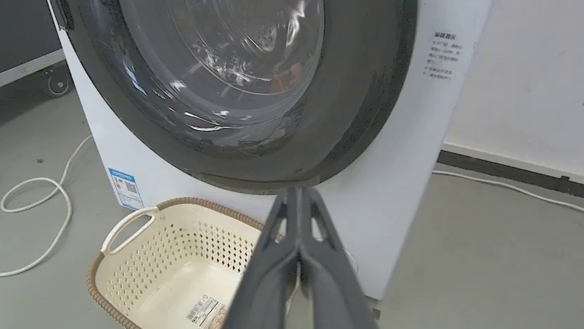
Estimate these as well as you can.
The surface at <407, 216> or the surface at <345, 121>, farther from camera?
The surface at <407, 216>.
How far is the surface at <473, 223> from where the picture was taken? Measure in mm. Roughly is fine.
823 mm.
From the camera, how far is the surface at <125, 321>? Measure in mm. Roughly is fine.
439 mm.
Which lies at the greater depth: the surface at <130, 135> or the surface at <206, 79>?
The surface at <130, 135>.
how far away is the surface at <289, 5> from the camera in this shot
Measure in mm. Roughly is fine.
419 mm.
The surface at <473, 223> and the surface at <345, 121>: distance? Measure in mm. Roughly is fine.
606 mm.
